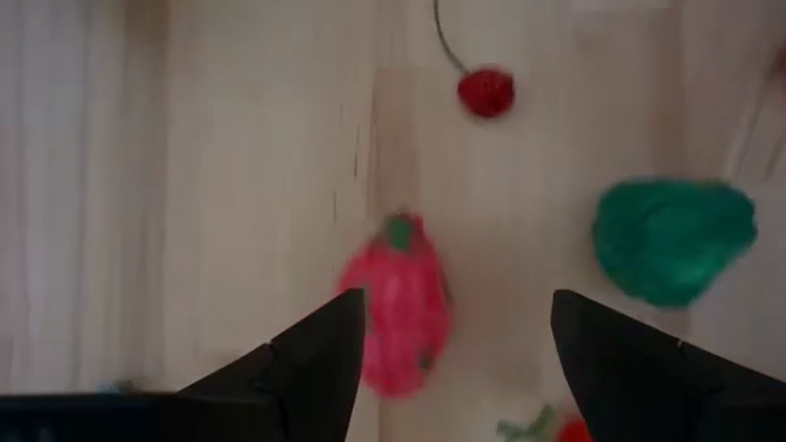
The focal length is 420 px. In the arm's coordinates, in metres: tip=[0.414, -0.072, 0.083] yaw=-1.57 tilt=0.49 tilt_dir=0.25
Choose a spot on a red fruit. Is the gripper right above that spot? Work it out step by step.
Red fruit: pixel (393, 268)
Spot straight below the gripper: (468, 304)
Error right in the image: about -0.026 m
Error up in the image: about 0.014 m
Image right, in the arm's axes = (cos(yaw), sin(yaw)) = (cos(-1.57), sin(-1.57)) = (0.001, -1.000)
Image up, in the arm's axes = (-sin(yaw), cos(yaw)) = (1.000, 0.001)
Move = error right * image right + error up * image up = -0.026 * (0.001, -1.000) + 0.014 * (1.000, 0.001) = (0.014, 0.026) m
Goal = tip + move = (0.414, -0.072) + (0.014, 0.026) = (0.428, -0.046) m
Distance to move = sqrt(0.014^2 + 0.026^2) = 0.030 m
Lined up (within 0.02 m)? 0.030 >= 0.02, so no
